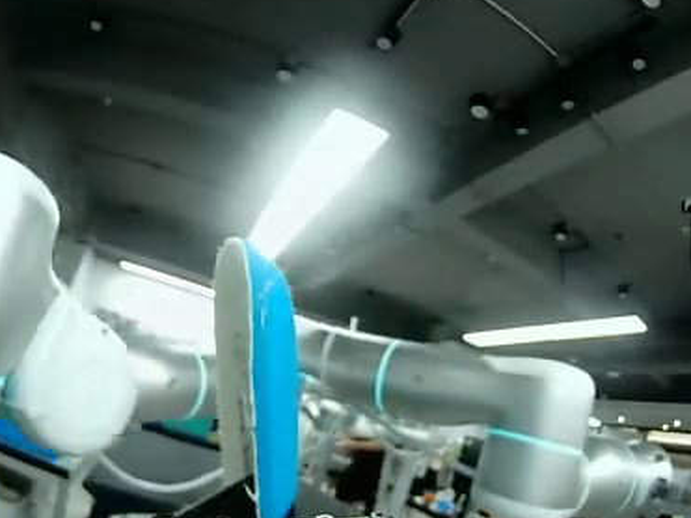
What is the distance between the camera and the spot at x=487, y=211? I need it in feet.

Approx. 9.5 feet.

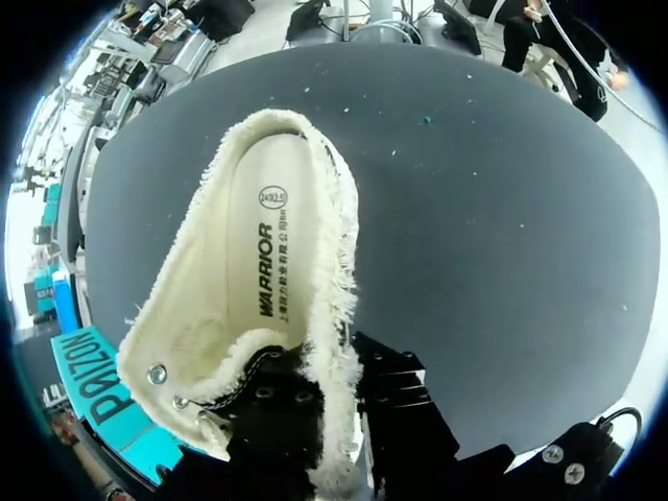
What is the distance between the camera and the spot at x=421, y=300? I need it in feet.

Approx. 0.4 feet.

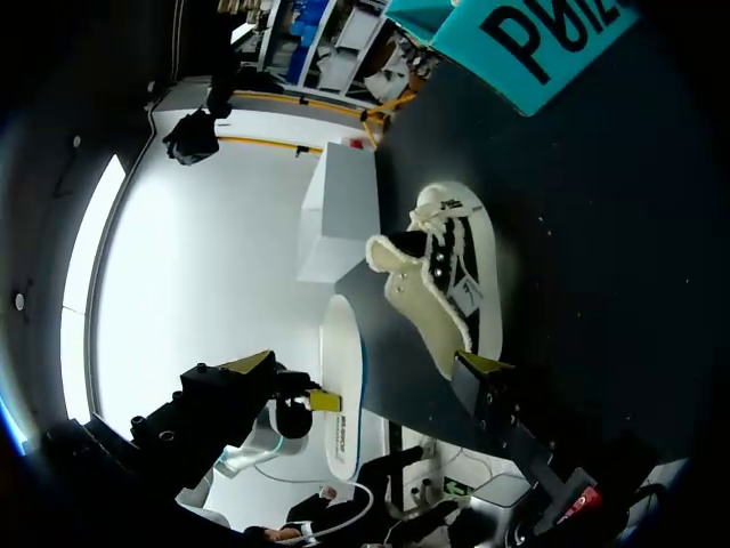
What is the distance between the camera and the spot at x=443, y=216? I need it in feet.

Approx. 0.8 feet.

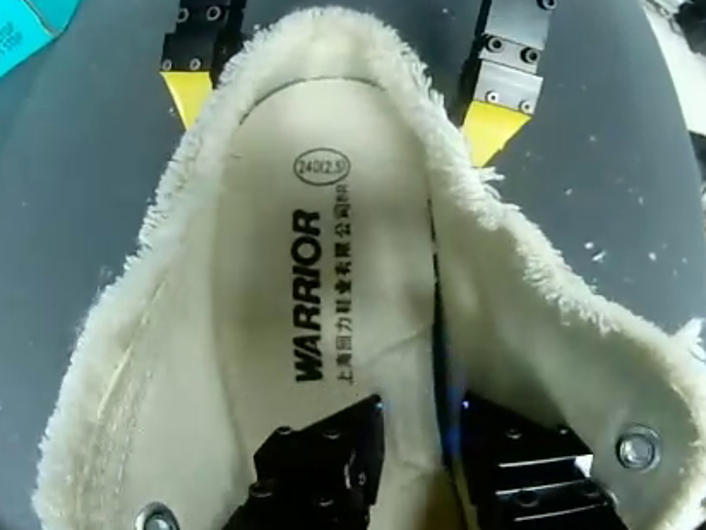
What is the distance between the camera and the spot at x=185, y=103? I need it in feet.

Approx. 0.3 feet.

